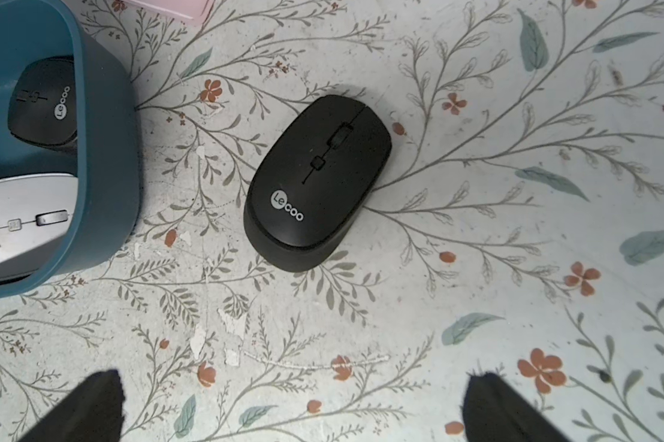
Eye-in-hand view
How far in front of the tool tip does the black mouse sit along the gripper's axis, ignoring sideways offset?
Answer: around 0.128 m
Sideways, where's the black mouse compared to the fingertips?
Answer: 0.011 m to the right
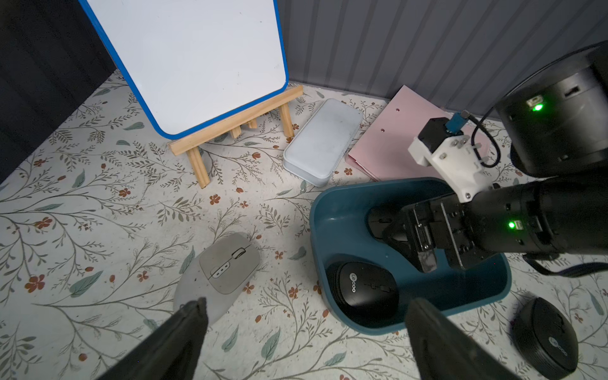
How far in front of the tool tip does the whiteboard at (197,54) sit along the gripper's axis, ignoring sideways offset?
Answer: around 0.236 m
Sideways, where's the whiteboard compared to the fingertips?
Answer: 0.128 m to the left
